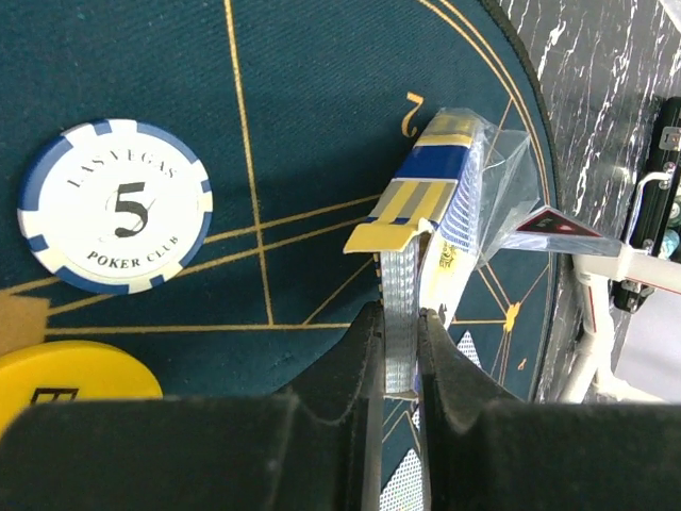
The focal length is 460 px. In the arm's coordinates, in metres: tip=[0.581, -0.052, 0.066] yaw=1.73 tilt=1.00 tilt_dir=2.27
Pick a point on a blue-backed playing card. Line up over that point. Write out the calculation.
Blue-backed playing card: at (399, 287)
Going straight down, the gripper lands at: (327, 285)
Gap right in the image ~ -0.013 m (as if seen from straight overhead; perspective puts the point's pixel right of the landing spot)
Gap up in the image ~ 0.018 m
Image right, in the arm's axes = (cos(yaw), sin(yaw)) = (cos(1.73), sin(1.73)) = (-0.159, 0.987)
Image up, in the arm's axes = (-sin(yaw), cos(yaw)) = (-0.987, -0.159)
Move = gap right * image right + gap up * image up = -0.013 * (-0.159, 0.987) + 0.018 * (-0.987, -0.159) = (-0.016, -0.016) m
Target = tip + move = (0.581, -0.052) + (-0.016, -0.016) = (0.565, -0.068) m
Distance to move = sqrt((-0.016)**2 + (-0.016)**2) = 0.023 m
Lined up before the move (within 0.02 m)? 0.023 >= 0.02, so no
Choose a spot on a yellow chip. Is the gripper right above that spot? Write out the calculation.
Yellow chip: at (45, 389)
Going straight down, the gripper lands at: (327, 285)
Gap right in the image ~ -0.086 m
Gap up in the image ~ 0.013 m (as if seen from straight overhead; perspective puts the point's pixel below the landing spot)
Image right, in the arm's axes = (cos(yaw), sin(yaw)) = (cos(1.73), sin(1.73)) = (-0.159, 0.987)
Image up, in the arm's axes = (-sin(yaw), cos(yaw)) = (-0.987, -0.159)
Move = gap right * image right + gap up * image up = -0.086 * (-0.159, 0.987) + 0.013 * (-0.987, -0.159) = (0.001, -0.087) m
Target = tip + move = (0.581, -0.052) + (0.001, -0.087) = (0.582, -0.139) m
Distance to move = sqrt(0.001**2 + (-0.087)**2) = 0.087 m
Lined up (within 0.02 m)? 0.087 >= 0.02, so no
